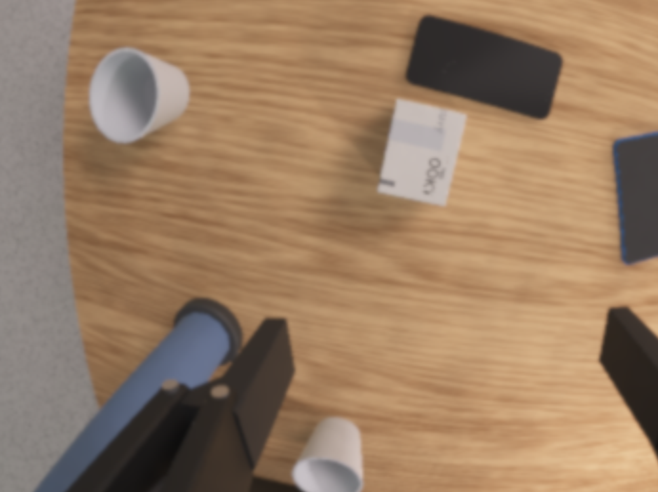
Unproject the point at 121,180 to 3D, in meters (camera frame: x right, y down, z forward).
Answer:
(-0.258, -0.073, 0.494)

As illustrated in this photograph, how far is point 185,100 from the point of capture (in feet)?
1.435

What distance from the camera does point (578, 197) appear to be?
15.70 inches

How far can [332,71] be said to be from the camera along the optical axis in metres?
0.407

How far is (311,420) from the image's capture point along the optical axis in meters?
0.558

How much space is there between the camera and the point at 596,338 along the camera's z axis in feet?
1.468

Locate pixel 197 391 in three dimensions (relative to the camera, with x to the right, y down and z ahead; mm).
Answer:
(-36, 39, 111)

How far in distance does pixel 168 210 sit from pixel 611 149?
0.496 meters

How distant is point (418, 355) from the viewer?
0.494m

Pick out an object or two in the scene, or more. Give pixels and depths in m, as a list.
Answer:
- phone [483,67]: 0.370 m
- cup [134,94]: 0.436 m
- box [420,153]: 0.361 m

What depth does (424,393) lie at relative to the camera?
20.14 inches

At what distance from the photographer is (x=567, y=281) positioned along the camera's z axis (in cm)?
43.1
